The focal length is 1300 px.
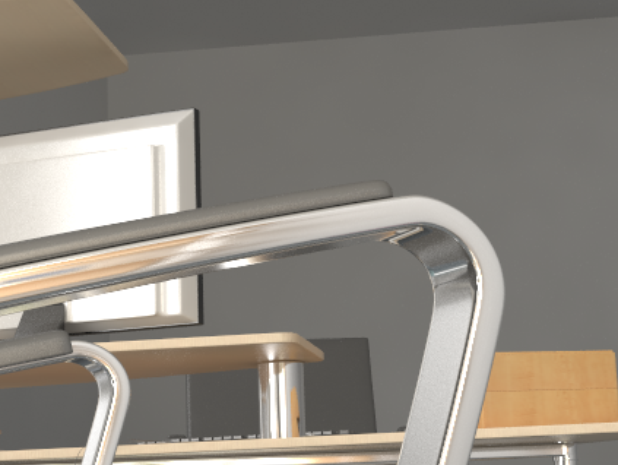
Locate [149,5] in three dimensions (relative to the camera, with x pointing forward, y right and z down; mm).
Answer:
(6332, -769, -1100)

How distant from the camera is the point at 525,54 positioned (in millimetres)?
6703

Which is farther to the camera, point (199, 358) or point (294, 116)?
point (294, 116)

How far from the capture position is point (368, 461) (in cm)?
216

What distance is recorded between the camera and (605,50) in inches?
262

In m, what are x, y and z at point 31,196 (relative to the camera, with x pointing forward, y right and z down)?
(2.27, -0.48, -0.06)

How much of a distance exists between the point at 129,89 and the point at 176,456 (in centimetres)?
505

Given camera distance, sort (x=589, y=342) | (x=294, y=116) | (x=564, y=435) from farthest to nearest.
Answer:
(x=294, y=116)
(x=589, y=342)
(x=564, y=435)

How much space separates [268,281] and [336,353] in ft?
10.8

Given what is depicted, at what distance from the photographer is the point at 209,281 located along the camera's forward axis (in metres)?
6.73

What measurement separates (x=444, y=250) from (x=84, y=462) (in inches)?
22.0

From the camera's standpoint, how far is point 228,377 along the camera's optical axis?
11.0 ft

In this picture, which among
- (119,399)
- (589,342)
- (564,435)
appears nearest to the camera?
(119,399)

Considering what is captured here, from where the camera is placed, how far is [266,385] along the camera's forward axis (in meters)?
2.23

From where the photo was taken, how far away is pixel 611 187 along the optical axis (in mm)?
6506

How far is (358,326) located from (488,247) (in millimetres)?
6007

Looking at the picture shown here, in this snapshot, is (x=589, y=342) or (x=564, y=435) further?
(x=589, y=342)

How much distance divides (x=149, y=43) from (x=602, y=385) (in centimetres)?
518

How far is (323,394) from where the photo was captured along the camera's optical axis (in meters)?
3.36

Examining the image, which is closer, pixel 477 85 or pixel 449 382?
pixel 449 382

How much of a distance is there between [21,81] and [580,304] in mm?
4368

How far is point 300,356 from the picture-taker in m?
2.17

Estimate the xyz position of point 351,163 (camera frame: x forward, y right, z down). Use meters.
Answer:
(6.74, 0.22, -0.36)
